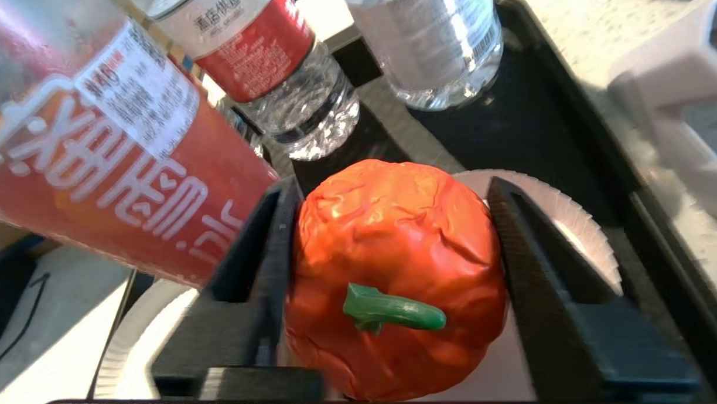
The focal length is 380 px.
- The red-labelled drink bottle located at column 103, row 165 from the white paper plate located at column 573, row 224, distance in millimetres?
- The segment joining the red-labelled drink bottle located at column 103, row 165 and the white paper plate located at column 573, row 224 has a length of 163 millimetres.
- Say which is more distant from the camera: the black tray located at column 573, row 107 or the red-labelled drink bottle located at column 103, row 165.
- For the black tray located at column 573, row 107 versus the red-labelled drink bottle located at column 103, row 165, the deeper object is the black tray.
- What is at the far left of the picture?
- A red cup with white lettering
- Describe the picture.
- A black gripper is around a wrinkled red-orange fruit, likely a fake tomato or persimmon, with a green stem, near white paper plates, clear bottles, a red cup and a black tray.
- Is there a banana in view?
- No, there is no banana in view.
